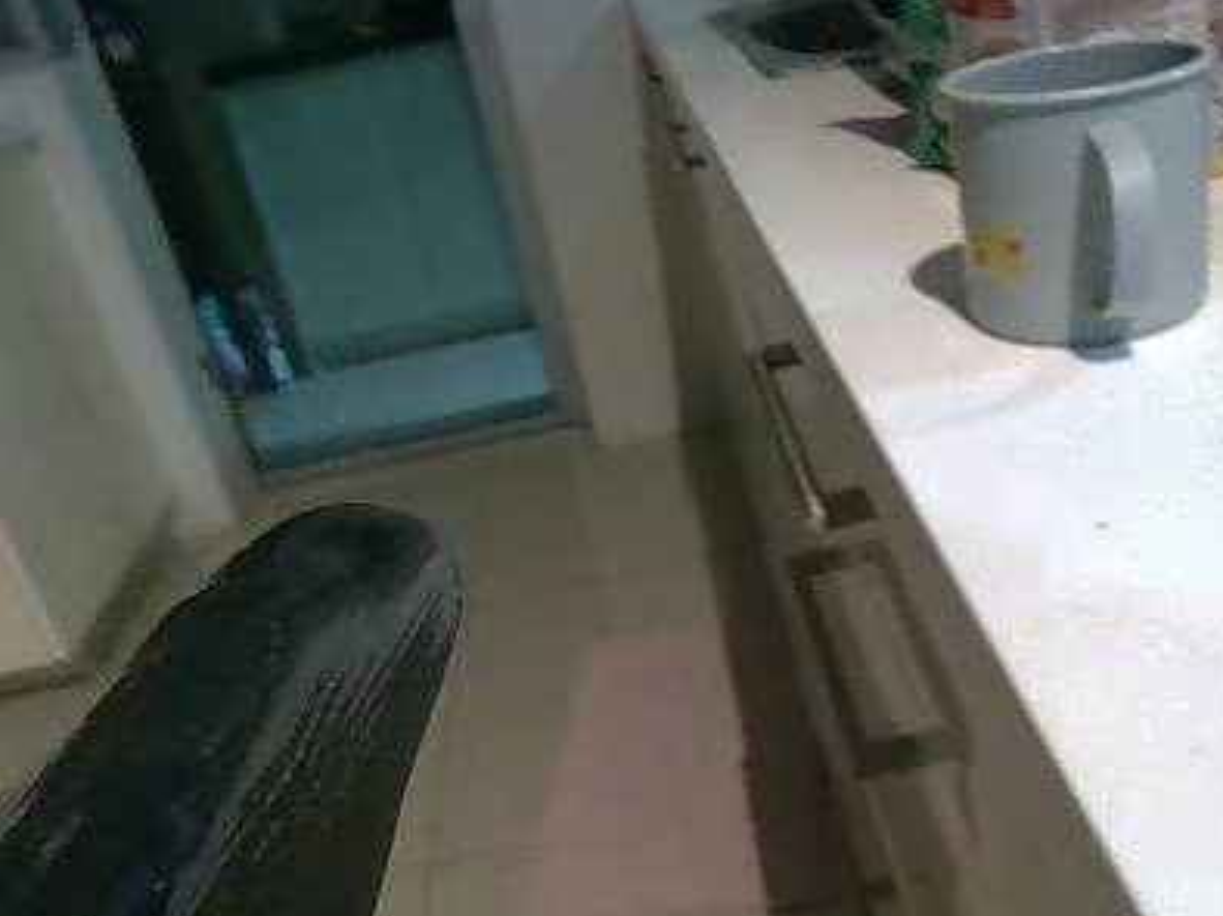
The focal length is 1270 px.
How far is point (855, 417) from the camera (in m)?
0.402
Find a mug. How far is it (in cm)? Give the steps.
Pixel: (1084, 190)
Edges: (961, 209), (1207, 178)
Span in the image = √((1207 − 961)² + (209 − 178)²) = 248 px
Physical span ≈ 7.4 cm
Distance = focal length × physical span ÷ span in the image = 1270 × 7.4 ÷ 248 = 37.9 cm
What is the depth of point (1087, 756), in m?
0.231
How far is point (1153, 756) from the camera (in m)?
0.227
